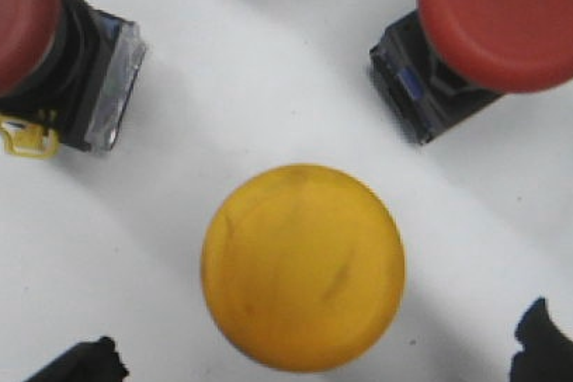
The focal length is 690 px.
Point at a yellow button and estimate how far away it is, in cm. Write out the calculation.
Position in the image: (302, 259)
Edge pixels: (302, 165), (302, 371)
Size in pixels = 371 - 165 = 206 px
True size ~ 3.8 cm
Distance = focal length * true size / size in pixels = 690 * 3.8 / 206 = 12.7 cm
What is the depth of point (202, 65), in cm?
20.0
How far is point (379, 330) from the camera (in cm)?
12.7
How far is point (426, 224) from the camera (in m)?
0.200
